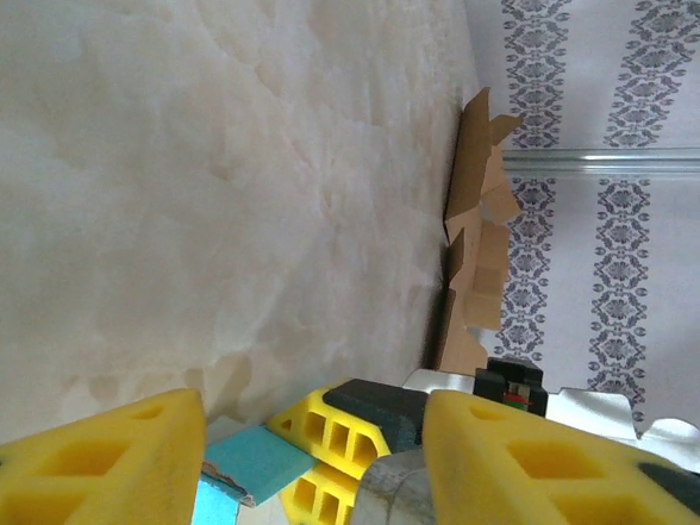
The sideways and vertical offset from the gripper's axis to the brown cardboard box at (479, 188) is 6.3 inches to the right and 3.1 inches down.
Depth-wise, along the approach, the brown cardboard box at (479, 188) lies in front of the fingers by 14.3 inches.
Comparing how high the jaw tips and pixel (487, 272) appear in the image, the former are lower.
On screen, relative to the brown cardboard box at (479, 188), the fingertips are lower.
